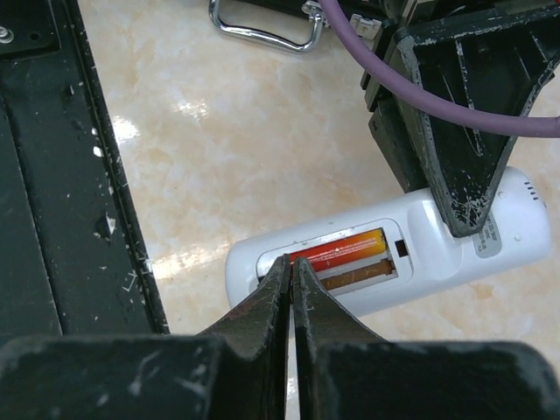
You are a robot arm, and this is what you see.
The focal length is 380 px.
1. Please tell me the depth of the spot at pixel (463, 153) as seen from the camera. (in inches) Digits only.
5.9
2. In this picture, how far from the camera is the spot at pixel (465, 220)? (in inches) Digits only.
5.7
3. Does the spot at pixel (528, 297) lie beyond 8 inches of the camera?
Yes.
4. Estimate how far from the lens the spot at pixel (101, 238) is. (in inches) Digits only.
12.3
